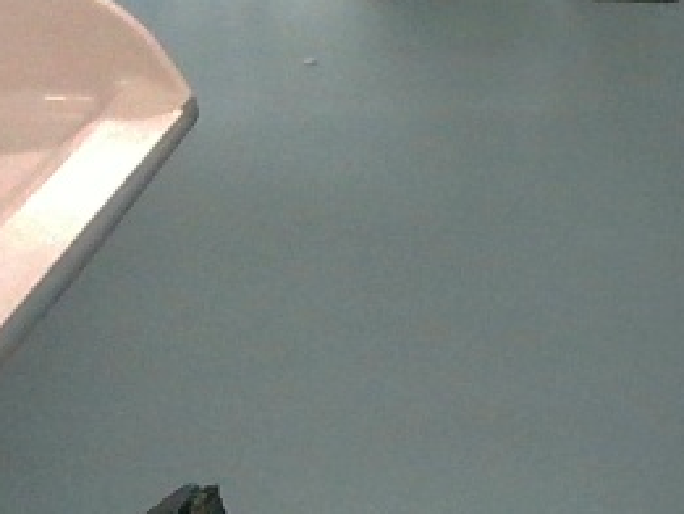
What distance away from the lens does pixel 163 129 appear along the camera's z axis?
29.1 cm

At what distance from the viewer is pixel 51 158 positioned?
0.274m

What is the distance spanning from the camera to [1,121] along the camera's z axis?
0.300 meters

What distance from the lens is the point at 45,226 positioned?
10.04 inches

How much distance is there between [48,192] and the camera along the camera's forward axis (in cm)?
26.1

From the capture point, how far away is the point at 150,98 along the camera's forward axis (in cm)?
29.1
